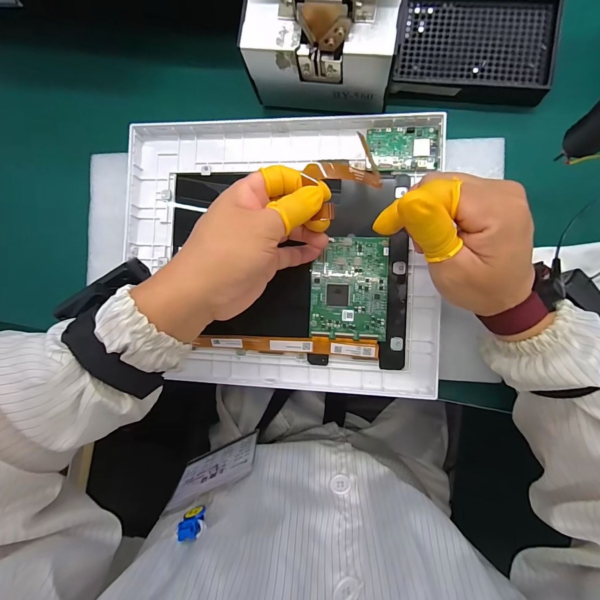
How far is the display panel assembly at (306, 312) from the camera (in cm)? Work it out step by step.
Edges: (122, 258), (422, 258)
Physical size ≈ 29.1 cm
Size in the image = 422 - 122 = 300 px
Focal length ≈ 320 px
Distance = focal length * physical size / size in the image = 320 * 29.1 / 300 = 31.0 cm
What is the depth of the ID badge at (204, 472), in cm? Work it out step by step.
Edges: (162, 514), (257, 430)
Physical size ≈ 13.6 cm
Size in the image = sqrt((257 - 162)^2 + (514 - 430)^2) = 127 px
Distance = focal length * physical size / size in the image = 320 * 13.6 / 127 = 34.3 cm
